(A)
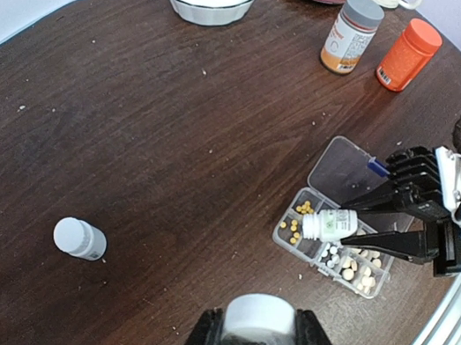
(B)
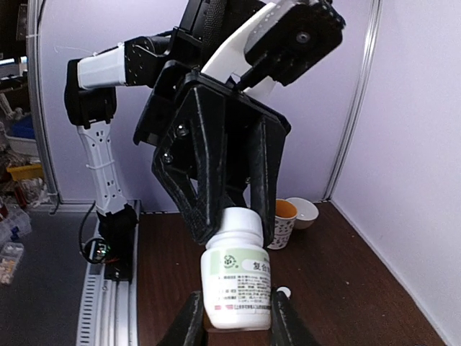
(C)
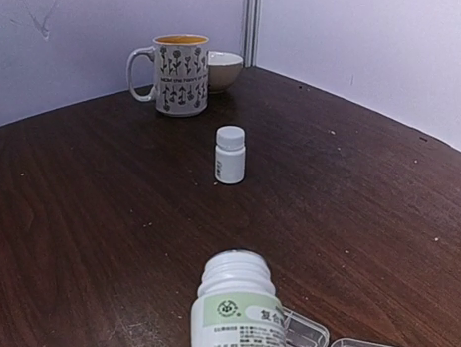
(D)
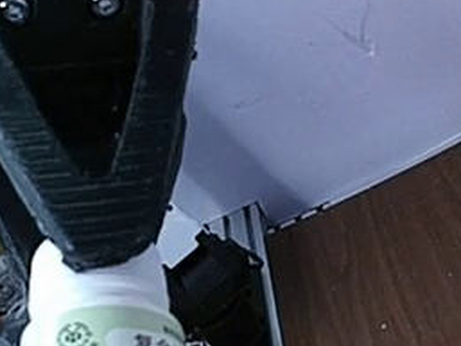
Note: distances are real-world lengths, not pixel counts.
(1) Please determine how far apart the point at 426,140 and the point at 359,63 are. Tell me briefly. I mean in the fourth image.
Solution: Estimated: 15.0 centimetres.
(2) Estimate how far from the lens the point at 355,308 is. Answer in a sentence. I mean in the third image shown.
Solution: I'd say 23.9 centimetres.
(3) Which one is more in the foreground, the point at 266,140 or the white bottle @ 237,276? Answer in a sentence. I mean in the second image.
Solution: The white bottle @ 237,276 is in front.
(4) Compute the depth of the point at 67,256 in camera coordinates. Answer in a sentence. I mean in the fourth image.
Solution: The point at 67,256 sits about 9.9 centimetres away.
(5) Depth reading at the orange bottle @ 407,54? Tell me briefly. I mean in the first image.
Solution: 32.0 centimetres from the camera.
